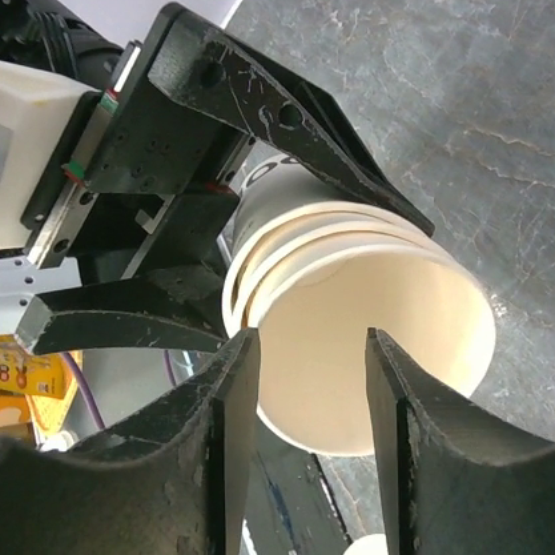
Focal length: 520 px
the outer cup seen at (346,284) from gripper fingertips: 2.9 in
